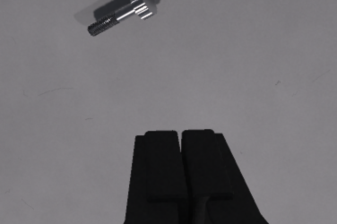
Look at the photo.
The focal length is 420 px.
Relative to the gripper's current aim, how far over and up or down is the bolt in centimetres? Roughly is fine. Write numbers in words. left one centimetre and up two centimetres
How much farther forward along the gripper's axis is the bolt than the fingertips in centimetres? Roughly is fine. Write numbers in words. nine centimetres
